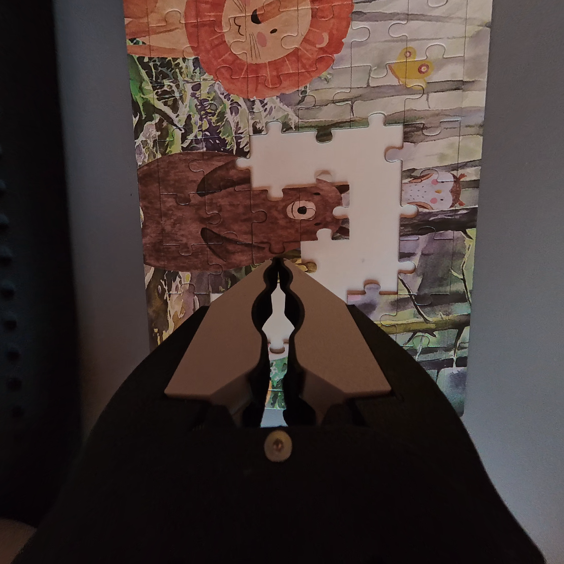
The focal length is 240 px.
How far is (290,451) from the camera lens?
5.0cm

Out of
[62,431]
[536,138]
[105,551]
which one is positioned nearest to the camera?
[105,551]

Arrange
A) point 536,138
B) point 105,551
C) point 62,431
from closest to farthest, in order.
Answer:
point 105,551 < point 536,138 < point 62,431

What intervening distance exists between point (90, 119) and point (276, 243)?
0.497 ft

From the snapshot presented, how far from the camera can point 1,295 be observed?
15.8cm

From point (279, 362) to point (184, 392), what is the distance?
10.6cm

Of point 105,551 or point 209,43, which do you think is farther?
point 209,43

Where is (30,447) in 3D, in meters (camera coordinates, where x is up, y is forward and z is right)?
(-0.118, 0.169, -0.180)

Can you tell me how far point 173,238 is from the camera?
163mm

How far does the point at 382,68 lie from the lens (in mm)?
139

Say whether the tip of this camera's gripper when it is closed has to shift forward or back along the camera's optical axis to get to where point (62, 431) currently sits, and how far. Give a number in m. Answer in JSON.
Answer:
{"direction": "forward", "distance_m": 0.022}

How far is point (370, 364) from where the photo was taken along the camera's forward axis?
0.237 feet

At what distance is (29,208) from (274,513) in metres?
0.22

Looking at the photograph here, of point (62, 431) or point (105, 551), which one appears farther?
point (62, 431)

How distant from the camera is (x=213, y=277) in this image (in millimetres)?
163

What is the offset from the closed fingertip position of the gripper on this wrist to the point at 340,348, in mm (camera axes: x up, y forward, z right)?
(-35, -76, 21)

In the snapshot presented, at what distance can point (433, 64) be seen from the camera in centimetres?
13.6

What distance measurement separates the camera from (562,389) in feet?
0.48

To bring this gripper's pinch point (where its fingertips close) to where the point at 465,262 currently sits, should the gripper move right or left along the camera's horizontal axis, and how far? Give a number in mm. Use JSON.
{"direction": "right", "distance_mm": 115}

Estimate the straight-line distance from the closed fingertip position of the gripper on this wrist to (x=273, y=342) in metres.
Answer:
0.06

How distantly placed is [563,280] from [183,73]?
26.6cm

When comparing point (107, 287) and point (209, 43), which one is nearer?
point (209, 43)

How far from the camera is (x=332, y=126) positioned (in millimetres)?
145

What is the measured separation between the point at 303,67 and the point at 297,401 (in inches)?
8.48

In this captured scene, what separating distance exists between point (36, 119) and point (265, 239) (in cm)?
16.6

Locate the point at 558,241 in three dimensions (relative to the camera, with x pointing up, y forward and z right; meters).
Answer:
(0.024, 0.140, 0.163)

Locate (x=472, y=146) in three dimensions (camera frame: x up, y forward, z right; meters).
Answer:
(0.079, 0.139, 0.112)
